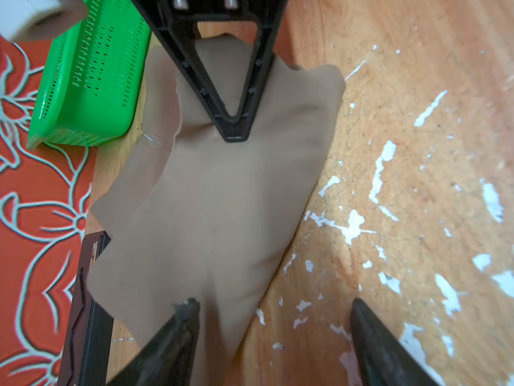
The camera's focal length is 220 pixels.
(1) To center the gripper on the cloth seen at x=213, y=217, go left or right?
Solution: Left
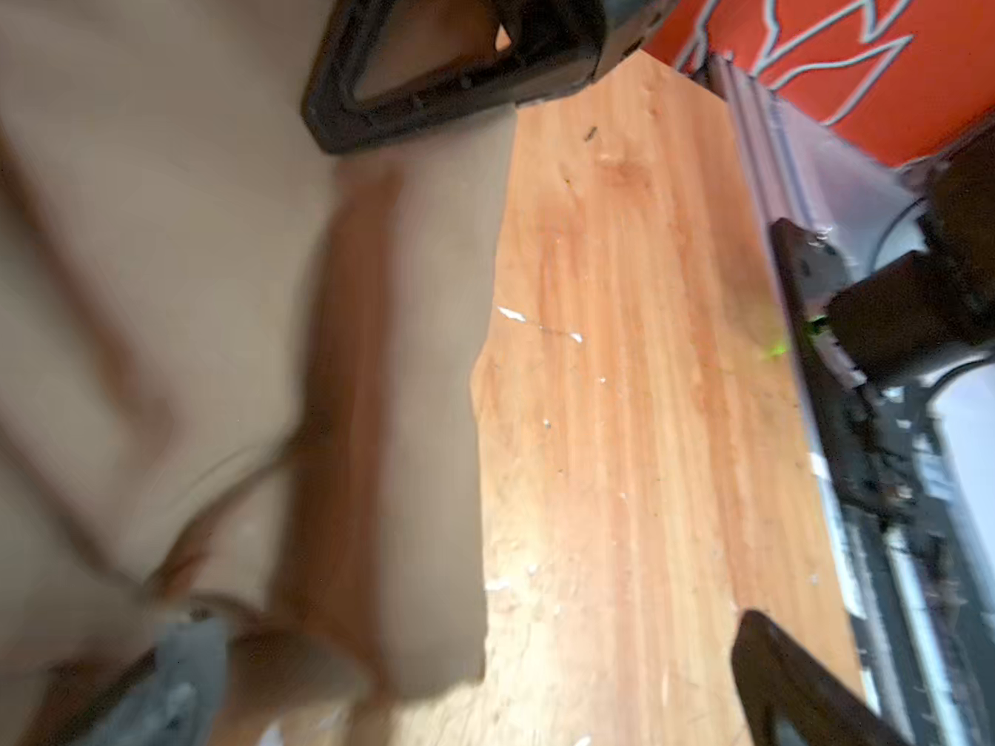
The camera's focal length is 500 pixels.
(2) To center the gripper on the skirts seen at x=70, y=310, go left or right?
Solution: Left
